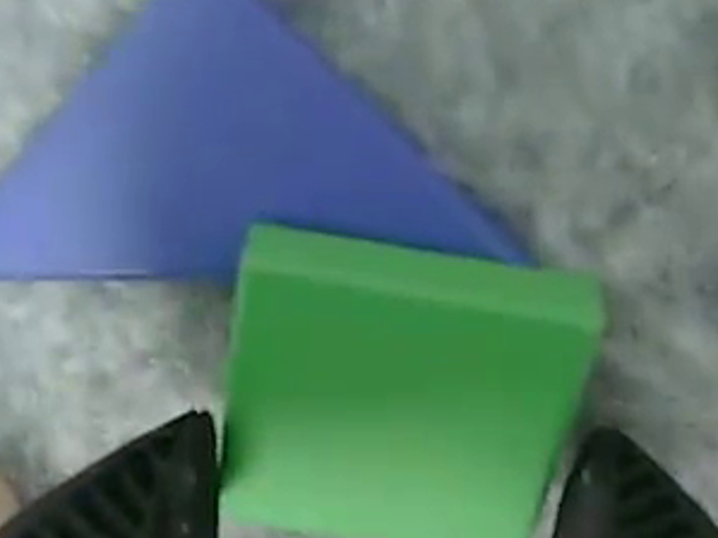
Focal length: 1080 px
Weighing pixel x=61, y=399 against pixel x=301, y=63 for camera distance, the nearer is pixel x=301, y=63.
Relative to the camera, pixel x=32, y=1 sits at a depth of 12.3 cm.
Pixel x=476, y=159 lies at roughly 12.1 cm from the camera.
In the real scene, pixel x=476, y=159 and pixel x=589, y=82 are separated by 1.4 cm, point to point.
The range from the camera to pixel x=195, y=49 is 11.4 cm.
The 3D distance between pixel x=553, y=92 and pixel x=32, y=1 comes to 6.0 cm.
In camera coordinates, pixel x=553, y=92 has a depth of 11.8 cm.
